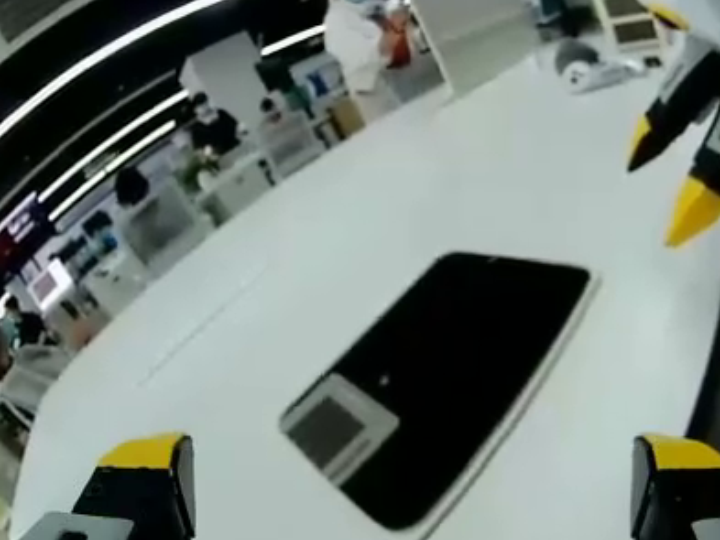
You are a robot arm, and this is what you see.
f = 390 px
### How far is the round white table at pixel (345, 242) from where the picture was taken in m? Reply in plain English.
Looks like 0.548m.

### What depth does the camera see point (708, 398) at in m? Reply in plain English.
Its depth is about 0.139m.

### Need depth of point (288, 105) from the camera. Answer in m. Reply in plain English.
About 3.793m.

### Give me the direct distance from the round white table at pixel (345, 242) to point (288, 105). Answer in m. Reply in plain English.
It's about 3.733m.

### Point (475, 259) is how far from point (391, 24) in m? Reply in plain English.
Estimated: 1.470m.

